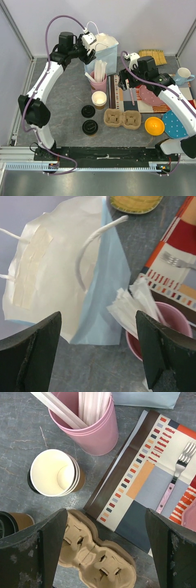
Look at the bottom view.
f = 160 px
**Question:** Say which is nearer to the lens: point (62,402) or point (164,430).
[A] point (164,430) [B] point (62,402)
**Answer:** [B]

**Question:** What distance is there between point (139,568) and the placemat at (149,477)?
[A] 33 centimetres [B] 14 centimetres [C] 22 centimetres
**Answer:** [C]

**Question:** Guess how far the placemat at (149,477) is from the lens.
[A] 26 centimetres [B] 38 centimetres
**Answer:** [B]

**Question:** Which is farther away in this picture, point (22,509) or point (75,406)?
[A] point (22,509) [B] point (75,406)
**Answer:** [A]

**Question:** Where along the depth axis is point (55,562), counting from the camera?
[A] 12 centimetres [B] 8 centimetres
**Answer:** [A]

